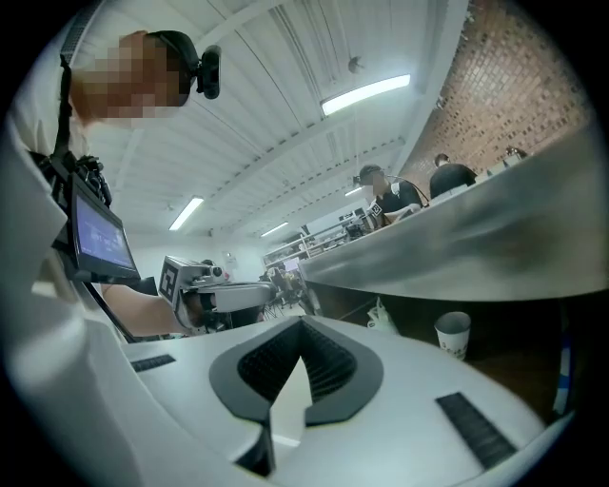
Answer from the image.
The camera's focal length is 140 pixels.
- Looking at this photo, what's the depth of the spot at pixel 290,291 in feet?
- about 12 feet
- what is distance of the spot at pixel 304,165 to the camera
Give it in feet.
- about 8 feet
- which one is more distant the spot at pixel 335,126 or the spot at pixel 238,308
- the spot at pixel 335,126
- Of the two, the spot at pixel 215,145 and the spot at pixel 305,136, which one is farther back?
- the spot at pixel 305,136
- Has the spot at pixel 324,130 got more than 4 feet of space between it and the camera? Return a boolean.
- true
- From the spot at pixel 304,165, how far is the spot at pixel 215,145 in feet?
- about 5 feet
